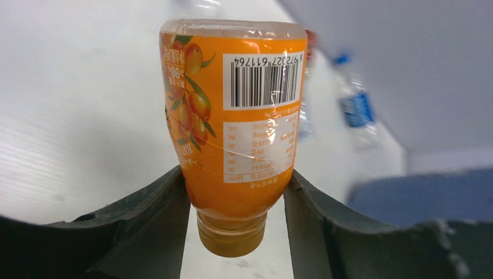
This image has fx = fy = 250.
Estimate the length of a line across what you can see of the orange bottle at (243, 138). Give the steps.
Actual size ≈ 5.5 cm
Edge pixels: (171, 136), (296, 141)
Size in the image = √((296 − 171)² + (141 − 136)²) = 125 px
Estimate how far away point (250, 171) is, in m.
0.103
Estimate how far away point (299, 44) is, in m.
0.091
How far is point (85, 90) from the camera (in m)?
0.252
